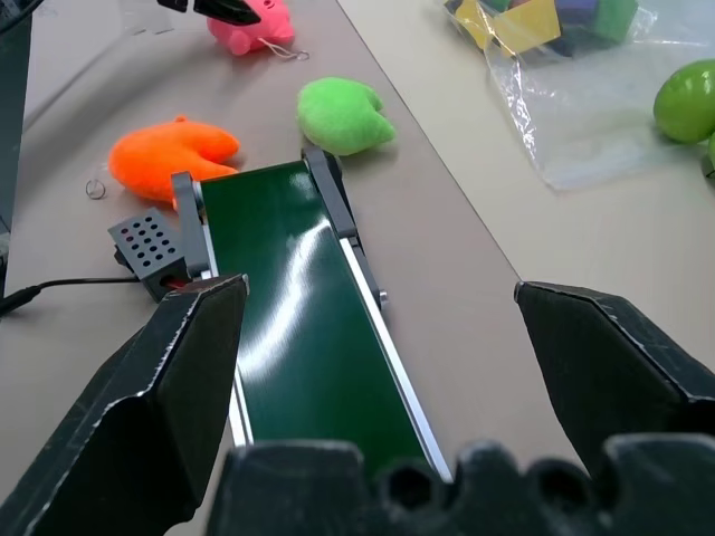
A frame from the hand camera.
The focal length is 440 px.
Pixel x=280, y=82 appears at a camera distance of 18.5 inches.
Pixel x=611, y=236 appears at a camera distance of 14.2 inches.
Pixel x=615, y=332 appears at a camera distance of 2.7 inches.
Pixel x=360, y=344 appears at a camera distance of 9.4 inches.
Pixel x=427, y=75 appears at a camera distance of 19.0 inches.
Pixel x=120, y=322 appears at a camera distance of 12.0 inches.
